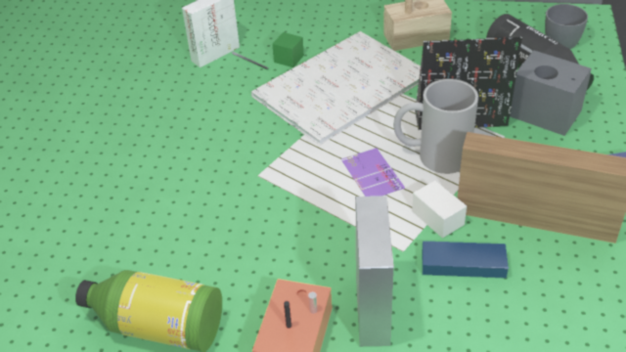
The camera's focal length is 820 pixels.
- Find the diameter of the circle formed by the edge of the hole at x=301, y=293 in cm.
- 1.1 cm.
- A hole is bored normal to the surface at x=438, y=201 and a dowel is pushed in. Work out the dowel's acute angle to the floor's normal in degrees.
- 0 deg.
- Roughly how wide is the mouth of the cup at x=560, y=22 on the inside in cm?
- 5.8 cm.
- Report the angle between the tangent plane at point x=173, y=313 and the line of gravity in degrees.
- 54 deg.
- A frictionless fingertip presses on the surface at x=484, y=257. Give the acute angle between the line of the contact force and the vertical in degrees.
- 0 deg.
